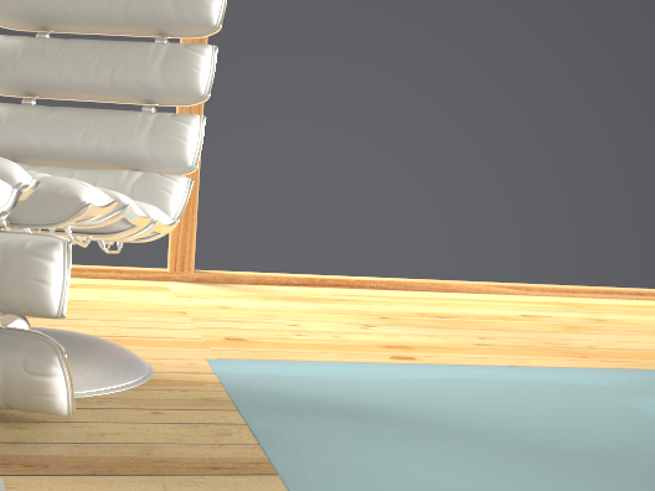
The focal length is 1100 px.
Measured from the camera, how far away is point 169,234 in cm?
357

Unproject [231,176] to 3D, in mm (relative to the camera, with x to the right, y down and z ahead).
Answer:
(-316, -226, 3596)

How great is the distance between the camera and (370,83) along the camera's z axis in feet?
12.1

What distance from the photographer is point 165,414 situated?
1.86m

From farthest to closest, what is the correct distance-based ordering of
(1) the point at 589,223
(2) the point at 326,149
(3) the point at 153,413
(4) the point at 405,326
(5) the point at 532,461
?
(1) the point at 589,223, (2) the point at 326,149, (4) the point at 405,326, (3) the point at 153,413, (5) the point at 532,461

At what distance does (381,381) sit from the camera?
2.25 m

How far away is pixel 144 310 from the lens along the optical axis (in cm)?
293

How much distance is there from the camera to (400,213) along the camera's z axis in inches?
147

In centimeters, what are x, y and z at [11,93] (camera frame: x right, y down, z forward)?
(-70, -34, 242)

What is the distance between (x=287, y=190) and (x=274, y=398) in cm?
168

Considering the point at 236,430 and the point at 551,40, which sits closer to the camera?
the point at 236,430

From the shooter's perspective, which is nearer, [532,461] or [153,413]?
[532,461]

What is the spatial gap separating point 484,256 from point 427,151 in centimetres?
42

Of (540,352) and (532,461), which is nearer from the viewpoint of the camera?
(532,461)

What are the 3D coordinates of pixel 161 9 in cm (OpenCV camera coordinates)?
(-35, -50, 233)

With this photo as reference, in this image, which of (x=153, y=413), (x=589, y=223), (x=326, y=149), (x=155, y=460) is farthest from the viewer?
(x=589, y=223)

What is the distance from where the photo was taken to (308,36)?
11.8 feet

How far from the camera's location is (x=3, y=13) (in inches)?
95.2

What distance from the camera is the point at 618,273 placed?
3.96 m

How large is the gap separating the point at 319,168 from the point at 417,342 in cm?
108

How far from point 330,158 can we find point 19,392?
2089 mm

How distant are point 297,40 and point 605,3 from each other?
3.63ft

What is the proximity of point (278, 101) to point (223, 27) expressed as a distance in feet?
0.97
